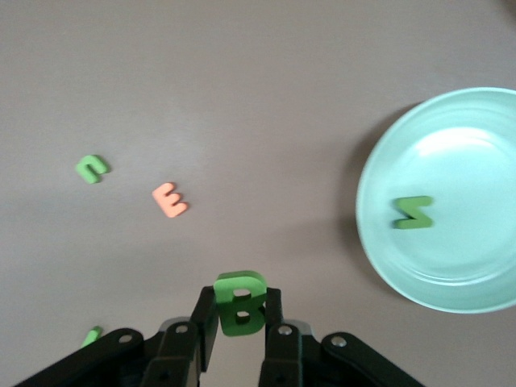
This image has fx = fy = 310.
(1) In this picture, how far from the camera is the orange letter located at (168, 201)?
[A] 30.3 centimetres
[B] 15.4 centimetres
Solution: [A]
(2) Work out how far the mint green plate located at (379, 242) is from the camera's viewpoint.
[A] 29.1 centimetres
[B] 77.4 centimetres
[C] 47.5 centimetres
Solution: [A]
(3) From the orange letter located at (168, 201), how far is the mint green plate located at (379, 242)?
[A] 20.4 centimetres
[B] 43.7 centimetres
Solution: [A]
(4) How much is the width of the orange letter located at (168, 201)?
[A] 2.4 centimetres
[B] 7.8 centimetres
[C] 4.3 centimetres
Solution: [A]
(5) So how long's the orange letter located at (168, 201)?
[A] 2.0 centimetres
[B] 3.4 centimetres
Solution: [B]
